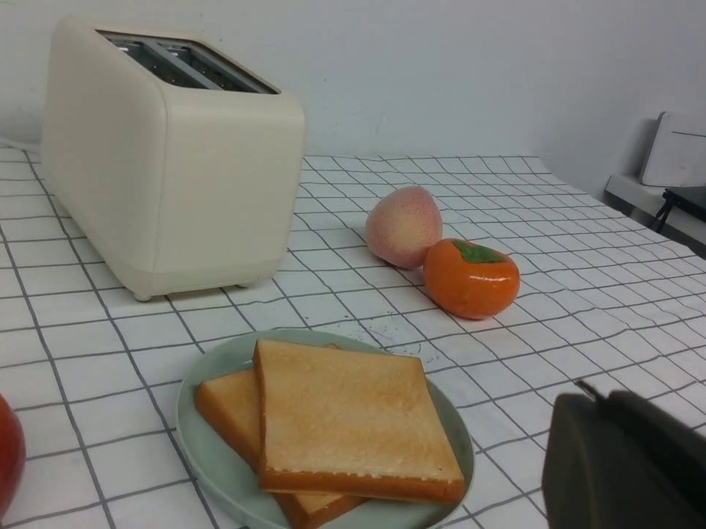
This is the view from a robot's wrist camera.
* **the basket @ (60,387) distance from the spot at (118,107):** basket not visible
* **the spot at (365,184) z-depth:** 0.876 meters
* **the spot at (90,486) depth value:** 0.337 meters
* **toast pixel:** (341,411)
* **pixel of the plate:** (208,449)
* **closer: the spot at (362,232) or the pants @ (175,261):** can't see any pants
